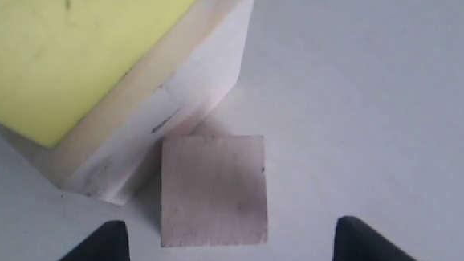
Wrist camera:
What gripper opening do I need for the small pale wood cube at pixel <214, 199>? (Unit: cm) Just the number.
3.7
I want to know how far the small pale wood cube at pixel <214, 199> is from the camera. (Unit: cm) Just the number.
14.2
